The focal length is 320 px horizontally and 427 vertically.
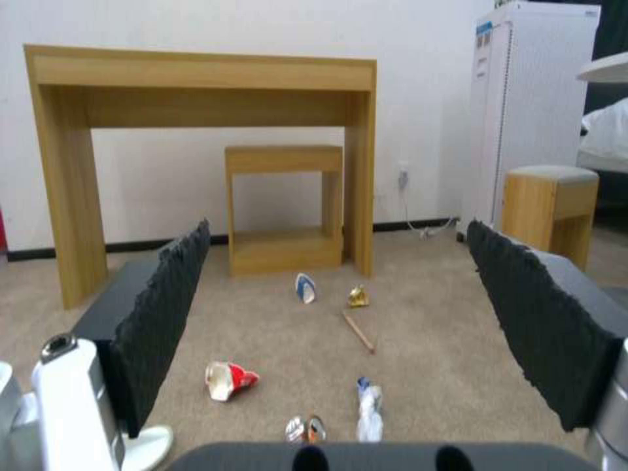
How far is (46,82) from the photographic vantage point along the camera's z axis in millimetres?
1142

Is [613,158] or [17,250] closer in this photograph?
[17,250]

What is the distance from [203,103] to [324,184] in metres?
0.740

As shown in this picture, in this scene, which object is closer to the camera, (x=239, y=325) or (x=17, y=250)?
(x=239, y=325)

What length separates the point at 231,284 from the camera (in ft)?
4.864

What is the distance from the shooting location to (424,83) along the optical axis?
84.06 inches

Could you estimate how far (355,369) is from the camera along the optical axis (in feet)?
3.184

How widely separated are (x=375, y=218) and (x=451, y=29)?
1091 millimetres

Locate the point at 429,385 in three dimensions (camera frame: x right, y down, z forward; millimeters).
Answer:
(336, 330, 911)

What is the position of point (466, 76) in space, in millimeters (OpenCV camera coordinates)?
(1067, -838, 2191)

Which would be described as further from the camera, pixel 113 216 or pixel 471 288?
pixel 113 216

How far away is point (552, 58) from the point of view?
163.8 centimetres

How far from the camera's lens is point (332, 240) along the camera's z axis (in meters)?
1.731

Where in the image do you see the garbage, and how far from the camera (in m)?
(231,382), 0.847 m

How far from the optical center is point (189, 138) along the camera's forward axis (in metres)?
1.864

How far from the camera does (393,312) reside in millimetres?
1272

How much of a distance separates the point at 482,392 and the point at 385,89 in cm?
160.2

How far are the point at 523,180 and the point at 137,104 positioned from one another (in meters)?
1.848
